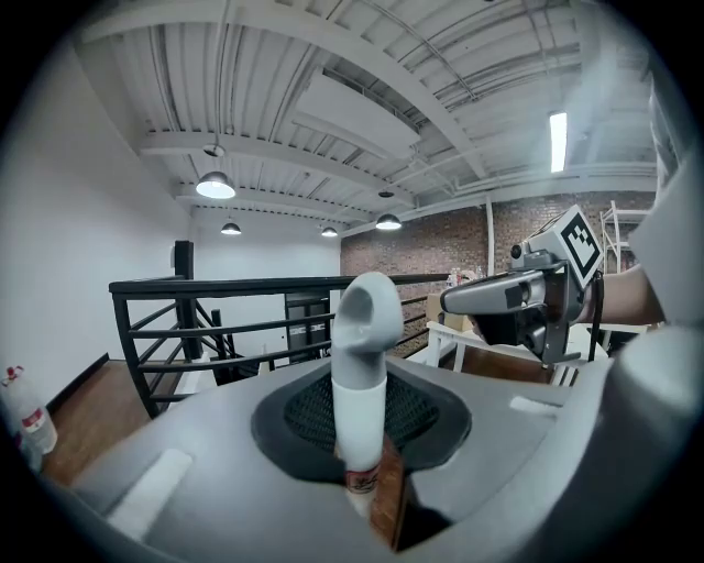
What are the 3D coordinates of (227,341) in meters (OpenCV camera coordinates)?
(-3.003, 1.508, 3.328)

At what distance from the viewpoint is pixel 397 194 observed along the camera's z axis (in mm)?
3509

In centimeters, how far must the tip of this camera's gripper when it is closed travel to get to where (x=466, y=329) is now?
74.3

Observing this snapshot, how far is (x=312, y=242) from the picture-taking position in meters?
6.103

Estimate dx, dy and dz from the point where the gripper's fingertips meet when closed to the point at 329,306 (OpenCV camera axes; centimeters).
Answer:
(-93.1, 107.8, 671.7)

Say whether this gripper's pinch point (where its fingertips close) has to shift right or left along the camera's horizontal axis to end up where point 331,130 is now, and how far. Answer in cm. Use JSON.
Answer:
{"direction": "left", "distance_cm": 23.6}

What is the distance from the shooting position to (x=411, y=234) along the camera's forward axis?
164.58 inches

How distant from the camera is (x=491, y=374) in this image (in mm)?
1212

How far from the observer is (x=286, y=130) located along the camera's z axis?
175.8cm

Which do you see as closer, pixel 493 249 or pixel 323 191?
pixel 493 249

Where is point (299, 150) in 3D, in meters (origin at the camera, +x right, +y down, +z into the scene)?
(-0.823, -2.056, 2.187)

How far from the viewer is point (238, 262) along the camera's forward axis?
4649 mm

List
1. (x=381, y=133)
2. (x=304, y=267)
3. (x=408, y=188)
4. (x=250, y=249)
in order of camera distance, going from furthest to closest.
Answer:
(x=304, y=267) → (x=250, y=249) → (x=408, y=188) → (x=381, y=133)

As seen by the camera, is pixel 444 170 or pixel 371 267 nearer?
pixel 444 170

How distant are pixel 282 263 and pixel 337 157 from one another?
399.7cm

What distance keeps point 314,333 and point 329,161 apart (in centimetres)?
592.5

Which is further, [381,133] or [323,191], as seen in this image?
[323,191]

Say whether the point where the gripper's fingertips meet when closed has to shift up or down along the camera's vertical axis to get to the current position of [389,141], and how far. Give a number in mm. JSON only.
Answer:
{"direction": "up", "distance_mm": 1773}

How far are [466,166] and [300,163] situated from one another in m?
2.925

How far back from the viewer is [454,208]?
3156mm

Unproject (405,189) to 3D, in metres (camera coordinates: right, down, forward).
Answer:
(1.298, -2.169, 3.632)

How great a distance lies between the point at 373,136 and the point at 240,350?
253.02 inches

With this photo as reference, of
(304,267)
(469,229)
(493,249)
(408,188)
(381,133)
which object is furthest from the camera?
(304,267)

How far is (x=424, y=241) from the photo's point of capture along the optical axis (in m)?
3.897

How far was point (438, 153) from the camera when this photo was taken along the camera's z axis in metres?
2.173

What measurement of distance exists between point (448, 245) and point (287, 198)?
4.065 meters

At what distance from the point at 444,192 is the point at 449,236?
110.4cm
